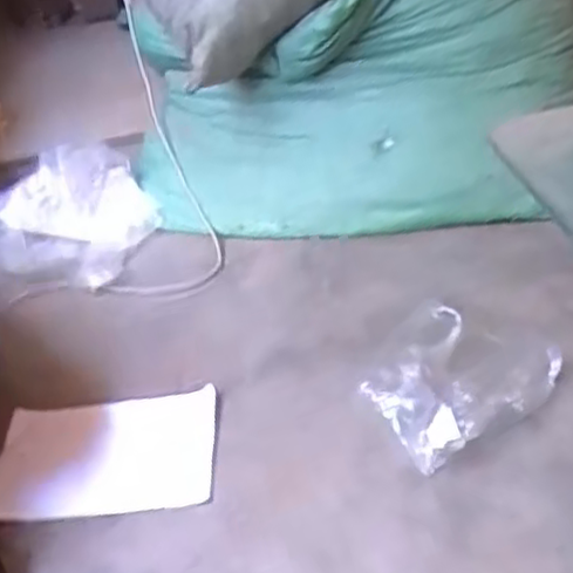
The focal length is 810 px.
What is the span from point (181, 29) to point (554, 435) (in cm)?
100.5

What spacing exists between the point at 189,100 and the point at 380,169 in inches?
14.36

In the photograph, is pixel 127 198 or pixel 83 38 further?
pixel 83 38

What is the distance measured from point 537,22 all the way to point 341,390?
0.712 metres

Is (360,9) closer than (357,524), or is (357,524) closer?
(357,524)

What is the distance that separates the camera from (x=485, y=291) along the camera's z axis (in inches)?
49.87

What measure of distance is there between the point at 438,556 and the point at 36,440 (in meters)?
0.559

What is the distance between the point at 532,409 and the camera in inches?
39.52

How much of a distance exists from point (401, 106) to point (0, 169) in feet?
3.097

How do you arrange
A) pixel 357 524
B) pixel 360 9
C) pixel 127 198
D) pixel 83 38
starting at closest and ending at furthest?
pixel 357 524 < pixel 360 9 < pixel 127 198 < pixel 83 38

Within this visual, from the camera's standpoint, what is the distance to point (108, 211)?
4.974 feet

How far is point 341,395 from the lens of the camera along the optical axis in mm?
1070

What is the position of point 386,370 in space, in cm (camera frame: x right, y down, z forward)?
(13.4, 11.4, 108.9)

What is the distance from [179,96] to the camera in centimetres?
154.3

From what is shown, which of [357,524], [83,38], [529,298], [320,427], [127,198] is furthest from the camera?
[83,38]

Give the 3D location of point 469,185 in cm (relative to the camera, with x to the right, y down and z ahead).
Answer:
(30.7, -16.8, 136.9)

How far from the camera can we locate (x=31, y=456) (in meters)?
1.066

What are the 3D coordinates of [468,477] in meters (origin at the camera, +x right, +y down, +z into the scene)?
(0.211, 0.222, 0.930)

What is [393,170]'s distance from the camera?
4.603 feet

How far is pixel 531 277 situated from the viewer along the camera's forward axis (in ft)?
4.111

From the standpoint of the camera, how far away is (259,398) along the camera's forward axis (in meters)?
1.108

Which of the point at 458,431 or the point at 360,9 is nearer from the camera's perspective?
the point at 458,431

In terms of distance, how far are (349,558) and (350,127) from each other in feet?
2.730
